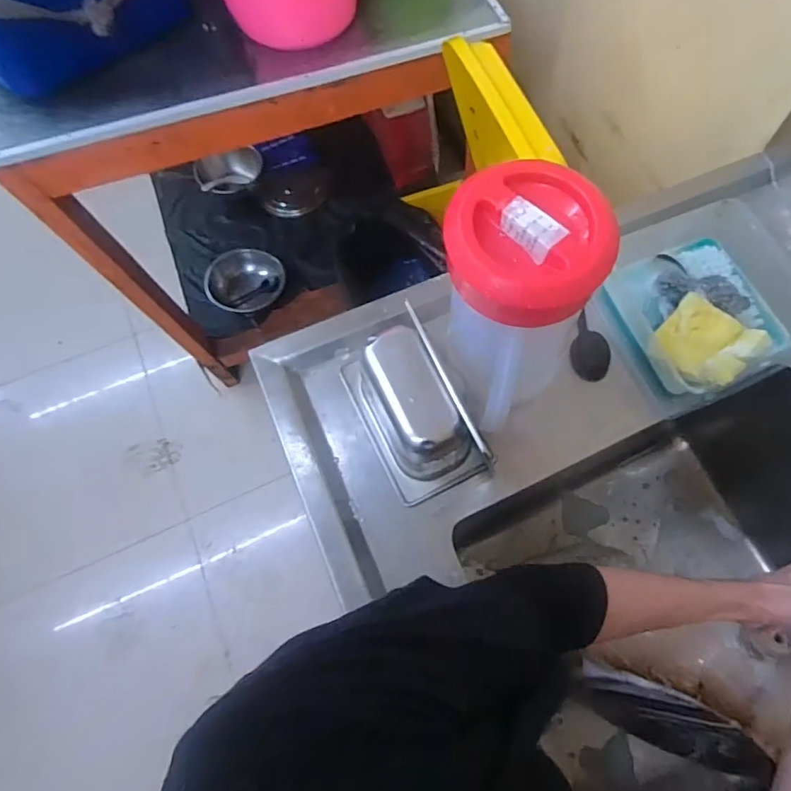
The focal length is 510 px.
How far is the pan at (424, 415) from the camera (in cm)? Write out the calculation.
Opposite edges: (373, 334), (450, 488)
Actual span ≈ 17.6 cm
Apparent span = √((450 - 373)² + (488 - 334)²) = 172 px
Depth = focal length · actual span / apparent span = 510 · 17.6 / 172 = 52.2 cm
